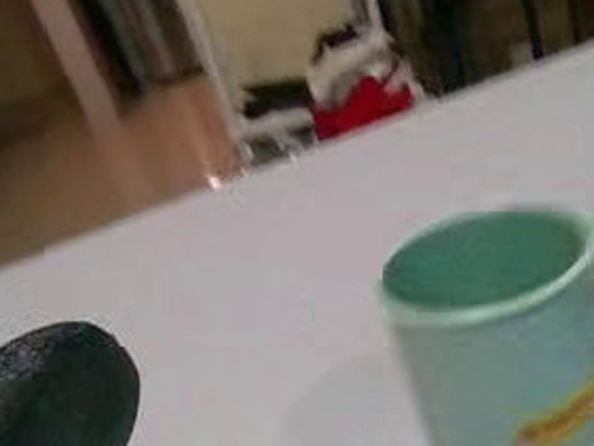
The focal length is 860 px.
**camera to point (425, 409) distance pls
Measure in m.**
Somewhere near 0.334 m.

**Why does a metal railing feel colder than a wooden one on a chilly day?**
Metal conducts heat away from your hand faster than wood does.

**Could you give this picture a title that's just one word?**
Tabletop

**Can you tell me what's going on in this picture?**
A tilted, slightly blurry view shows a pale green cup and a dark rounded object on a white surface, with a cluttered room behind that includes something bright red.

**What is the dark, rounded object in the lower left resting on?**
It appears to be resting on the white tabletop.

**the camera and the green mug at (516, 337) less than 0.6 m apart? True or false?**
true

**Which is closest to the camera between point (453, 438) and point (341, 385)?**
I'd say point (453, 438).

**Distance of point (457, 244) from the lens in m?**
0.349 m or so.

